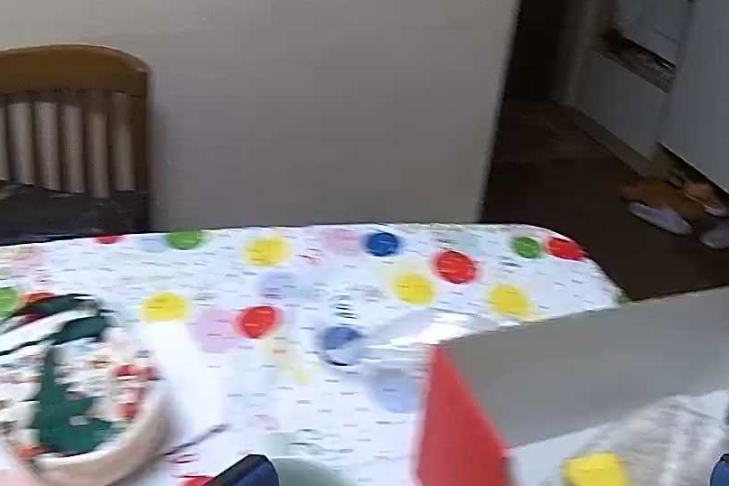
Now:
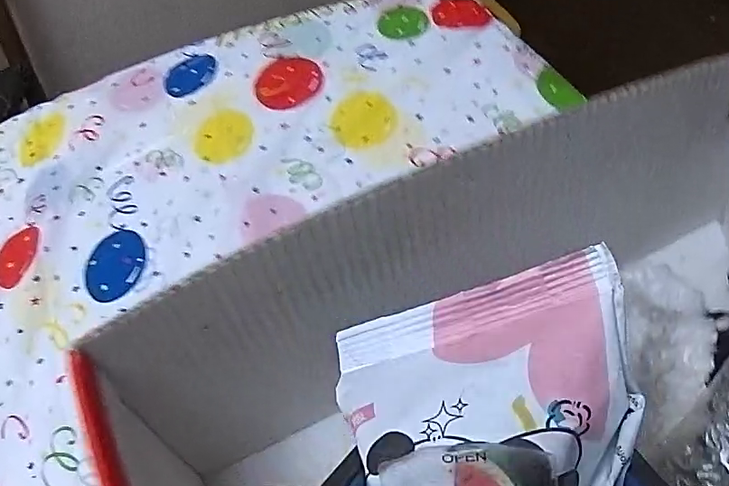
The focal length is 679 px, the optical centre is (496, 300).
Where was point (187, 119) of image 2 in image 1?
[386, 272]
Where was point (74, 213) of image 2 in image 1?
[303, 306]
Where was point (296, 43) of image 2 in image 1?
[458, 244]
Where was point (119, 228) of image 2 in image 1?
[342, 325]
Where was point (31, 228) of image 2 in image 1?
[269, 306]
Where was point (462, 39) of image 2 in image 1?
[567, 266]
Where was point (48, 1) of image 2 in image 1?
[173, 146]
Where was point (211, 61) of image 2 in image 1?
[396, 239]
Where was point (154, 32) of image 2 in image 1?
[249, 206]
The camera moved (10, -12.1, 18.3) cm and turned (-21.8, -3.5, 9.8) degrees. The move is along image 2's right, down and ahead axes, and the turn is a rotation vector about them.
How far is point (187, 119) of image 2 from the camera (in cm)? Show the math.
Match in image 1: (386, 272)
Lens distortion: too large to triangulate
Depth ≈ 36.5 cm
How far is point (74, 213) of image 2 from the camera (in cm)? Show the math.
Match in image 1: (303, 306)
Lens distortion: too large to triangulate
Depth ≈ 32.5 cm
